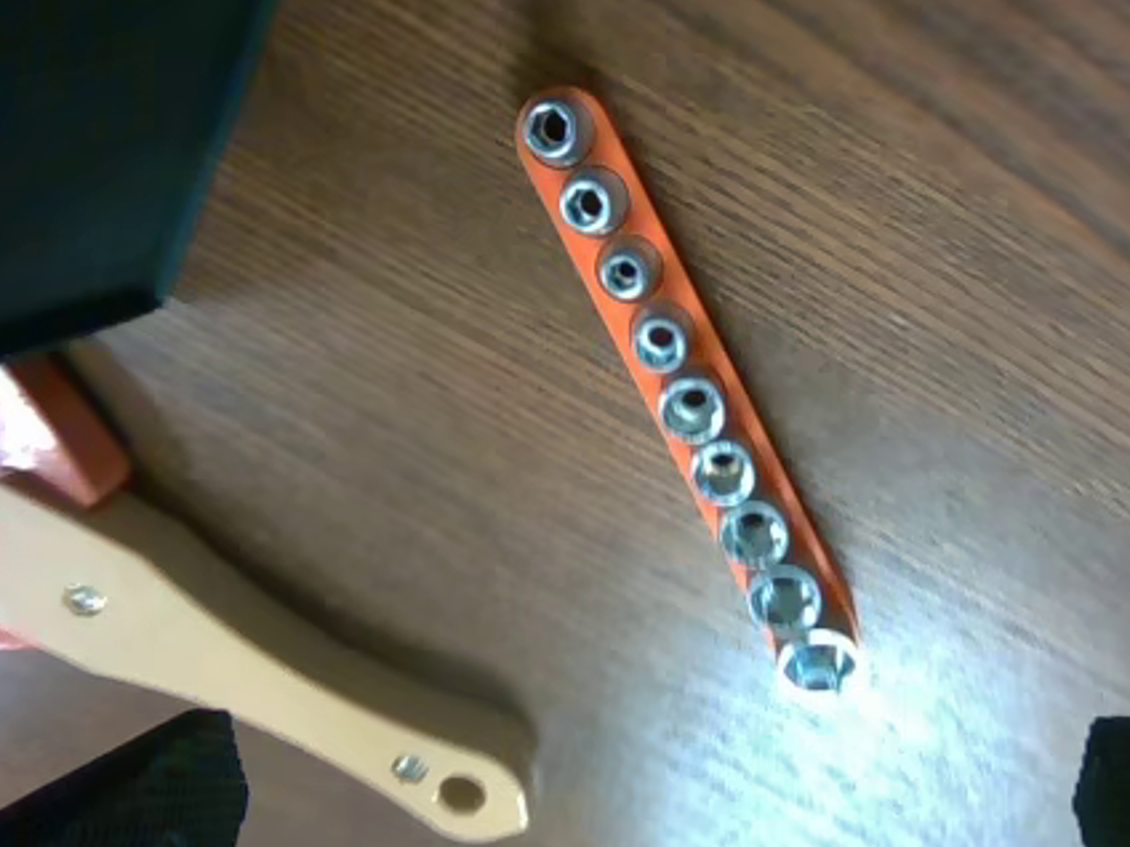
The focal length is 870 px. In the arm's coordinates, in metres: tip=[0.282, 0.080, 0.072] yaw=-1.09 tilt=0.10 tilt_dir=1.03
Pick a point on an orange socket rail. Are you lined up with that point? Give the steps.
Orange socket rail: pixel (574, 155)
Spot straight below the gripper: (683, 478)
Error right in the image: about -0.018 m
Error up in the image: about 0.061 m
Image right, in the arm's axes = (cos(yaw), sin(yaw)) = (cos(-1.09), sin(-1.09)) = (0.462, -0.887)
Image up, in the arm's axes = (-sin(yaw), cos(yaw)) = (0.887, 0.462)
Move = error right * image right + error up * image up = -0.018 * (0.462, -0.887) + 0.061 * (0.887, 0.462) = (0.046, 0.044) m
New position = tip + move = (0.282, 0.080) + (0.046, 0.044) = (0.328, 0.124) m
Length of the move = sqrt(0.046^2 + 0.044^2) = 0.064 m
Lined up (within 0.02 m)? 0.064 >= 0.02, so no
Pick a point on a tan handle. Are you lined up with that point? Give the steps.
Tan handle: pixel (419, 741)
Spot straight below the gripper: (683, 478)
Error right in the image: about -0.054 m
Error up in the image: about -0.056 m
Image right, in the arm's axes = (cos(yaw), sin(yaw)) = (cos(-1.09), sin(-1.09)) = (0.462, -0.887)
Image up, in the arm's axes = (-sin(yaw), cos(yaw)) = (0.887, 0.462)
Move = error right * image right + error up * image up = -0.054 * (0.462, -0.887) + (-0.056) * (0.887, 0.462) = (-0.075, 0.022) m
New position = tip + move = (0.282, 0.080) + (-0.075, 0.022) = (0.207, 0.102) m
Length of the move = sqrt((-0.075)^2 + 0.022^2) = 0.078 m
Lined up (within 0.02 m)? 0.078 >= 0.02, so no
